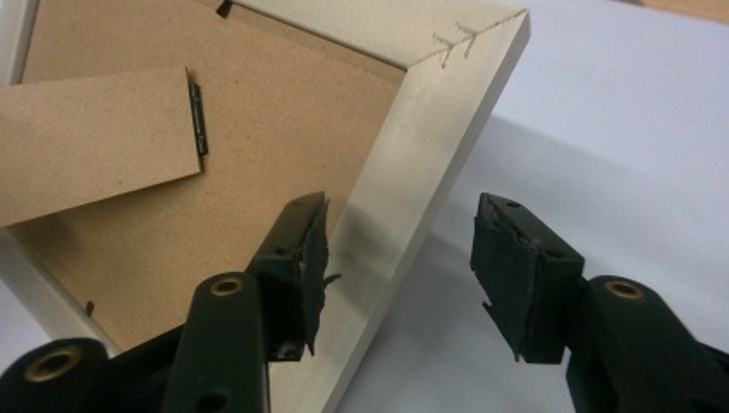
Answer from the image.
Which one's further back, the surface at <23, 138> or the surface at <468, 348>? The surface at <468, 348> is more distant.
Estimate how far the surface at <380, 210> lies from the dark hinge at <196, 116> in the physical scene. No need to be exact. That's roughly 84 mm.
Which one's nearer, the surface at <532, 166> or the dark hinge at <196, 116>? The dark hinge at <196, 116>, it seems.
Compute the depth of the surface at <430, 348> in camera coordinates. No need to be exact. Approximately 166 mm.
Looking at this photo, what's the depth of the surface at <380, 210>? No need to be exact. The depth is 112 mm.
What's the depth of the surface at <459, 307> in this frame? No need to be exact. 171 mm from the camera.
